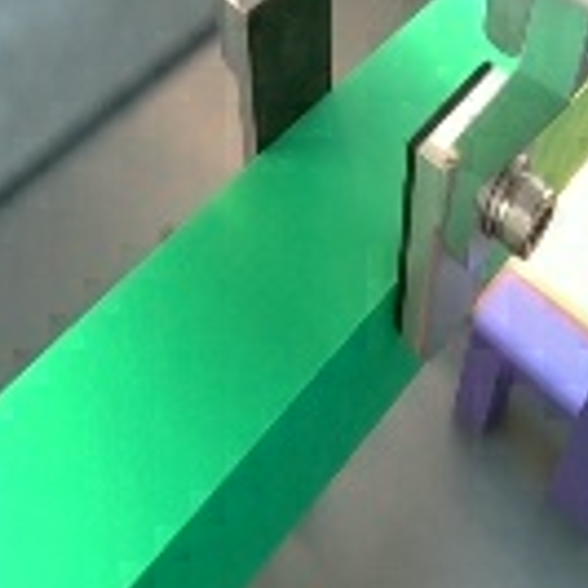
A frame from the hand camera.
the spot at (x=479, y=546) distance from lens = 35.7 centimetres
the spot at (x=546, y=497) camera distance = 37.0 centimetres
sensor-to-spot at (x=46, y=532) distance = 11.2 centimetres
Distance (the spot at (x=484, y=523), the spot at (x=479, y=546)) = 1.0 centimetres
measured depth of the spot at (x=24, y=497) = 11.5 centimetres
sensor-to-spot at (x=484, y=523) distance = 36.3 centimetres
the spot at (x=271, y=210) z-depth = 14.8 centimetres
estimated depth of the spot at (x=152, y=46) = 55.0 centimetres
